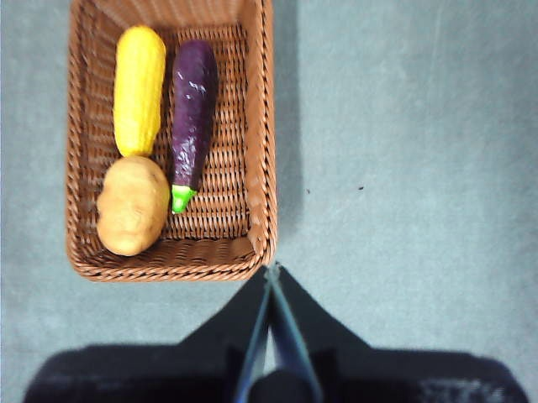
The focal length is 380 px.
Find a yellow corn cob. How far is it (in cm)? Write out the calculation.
Pixel: (140, 54)
Edges: (114, 89), (160, 92)
Apparent size = √((160 − 114)² + (92 − 89)²) = 46 px
Actual size ≈ 4.2 cm
Distance = focal length × actual size / apparent size = 380 × 4.2 / 46 = 34.7 cm
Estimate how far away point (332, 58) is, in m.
0.396
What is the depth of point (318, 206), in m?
0.388
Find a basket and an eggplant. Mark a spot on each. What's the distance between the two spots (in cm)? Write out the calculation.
Basket: at (223, 238), depth ≈ 38.5 cm
Eggplant: at (195, 63), depth ≈ 35.1 cm
Difference across the image ≈ 16.7 cm
Depth difference = 38.5 − 35.1 = 3.4 cm
Total distance = √(difference across the image² + depth difference²) = √(16.7² + 3.4²) = 17.0 cm
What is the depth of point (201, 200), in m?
0.387
